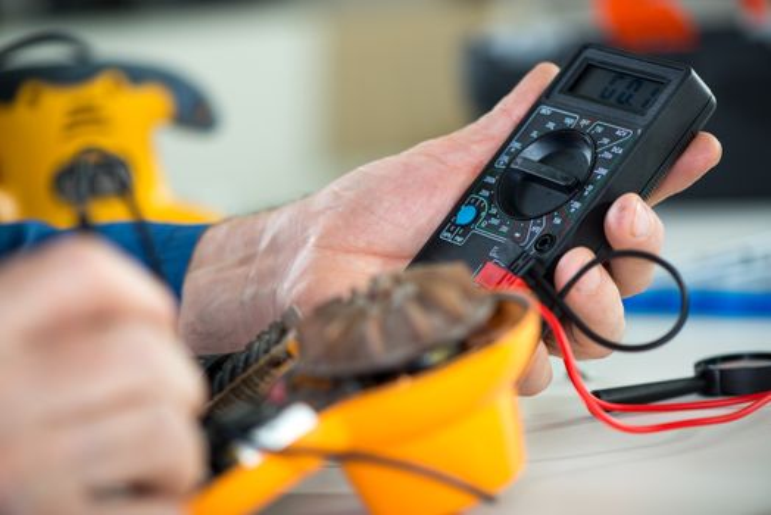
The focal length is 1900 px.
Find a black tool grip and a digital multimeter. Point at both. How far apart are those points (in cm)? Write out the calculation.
Black tool grip: at (652, 390), depth ~ 73.6 cm
Digital multimeter: at (576, 161), depth ~ 74.5 cm
Offset across the image ~ 9.4 cm
Depth offset = 74.5 - 73.6 = 0.9 cm
Straight-line distance = sqrt(offset across the image**2 + depth offset**2) = sqrt(9.4**2 + 0.9**2) = 9.4 cm
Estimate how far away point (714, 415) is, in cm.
71.6
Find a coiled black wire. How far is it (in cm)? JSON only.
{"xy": [605, 261], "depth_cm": 69.9}
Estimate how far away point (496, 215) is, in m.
0.754
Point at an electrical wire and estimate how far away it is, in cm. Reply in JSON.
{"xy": [386, 464], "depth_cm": 57.5}
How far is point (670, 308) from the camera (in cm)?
94.8
